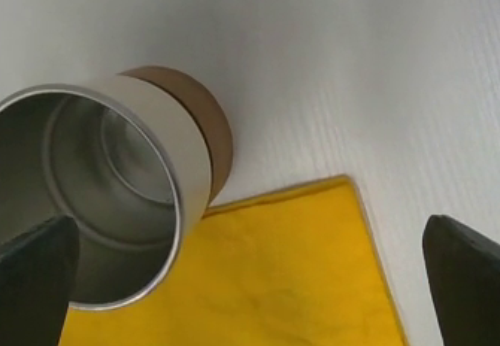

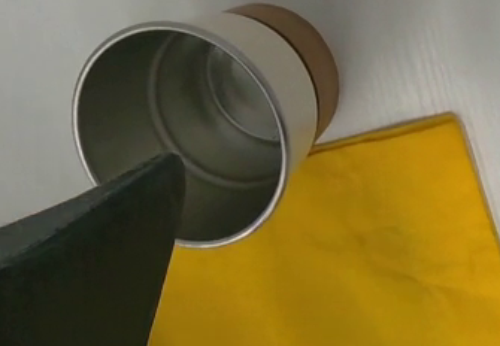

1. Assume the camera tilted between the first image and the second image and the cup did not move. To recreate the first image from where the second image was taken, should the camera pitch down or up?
up
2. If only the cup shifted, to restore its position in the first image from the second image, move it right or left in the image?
left
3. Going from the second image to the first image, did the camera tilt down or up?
up
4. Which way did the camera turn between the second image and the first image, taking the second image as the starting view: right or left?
right
